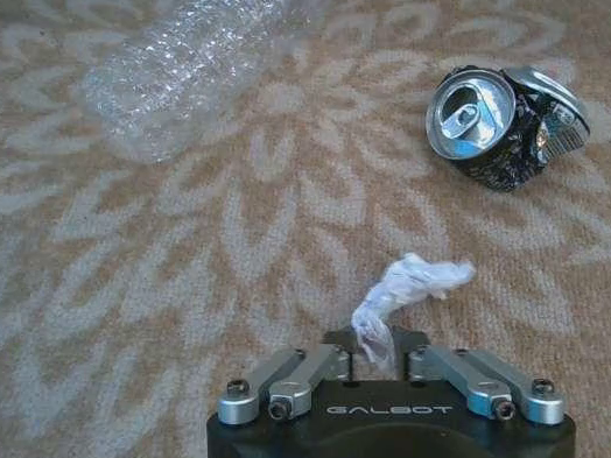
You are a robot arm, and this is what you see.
teleop here, will the crushed dark-and-silver can seen at [500, 122] fit between the pads at 19 cm open? -> yes
